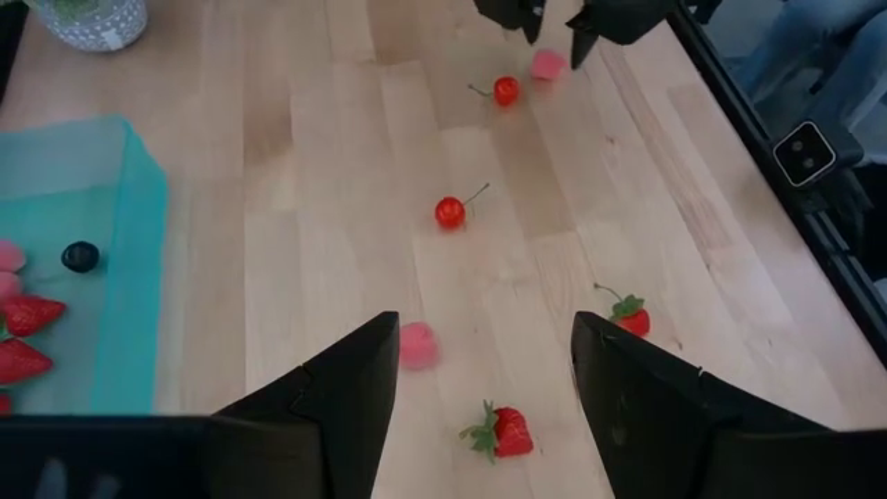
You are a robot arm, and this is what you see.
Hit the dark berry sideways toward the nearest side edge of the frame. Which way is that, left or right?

left

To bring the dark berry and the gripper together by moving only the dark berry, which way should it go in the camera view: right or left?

right

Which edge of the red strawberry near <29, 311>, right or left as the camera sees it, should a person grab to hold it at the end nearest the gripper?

right

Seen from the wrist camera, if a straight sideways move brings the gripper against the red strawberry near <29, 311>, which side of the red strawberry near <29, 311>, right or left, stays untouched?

left

